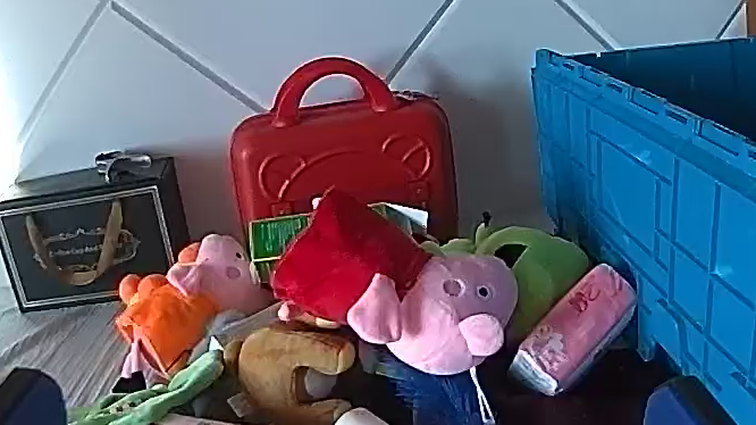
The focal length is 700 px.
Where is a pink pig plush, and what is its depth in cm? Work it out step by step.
Pixel: (447, 322)
Endpoints: (432, 258), (432, 373)
Apparent size = 373 - 258 = 115 px
Actual size ≈ 9.2 cm
Depth = focal length × actual size / apparent size = 700 × 9.2 / 115 = 56.0 cm
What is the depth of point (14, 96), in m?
1.005
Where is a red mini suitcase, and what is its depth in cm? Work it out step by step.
Pixel: (384, 148)
Endpoints: (232, 136), (451, 153)
Apparent size = √((451 - 232)² + (153 - 136)²) = 220 px
Actual size ≈ 29.0 cm
Depth = focal length × actual size / apparent size = 700 × 29.0 / 220 = 92.3 cm
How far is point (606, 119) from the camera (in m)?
0.592
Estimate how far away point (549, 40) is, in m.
1.058
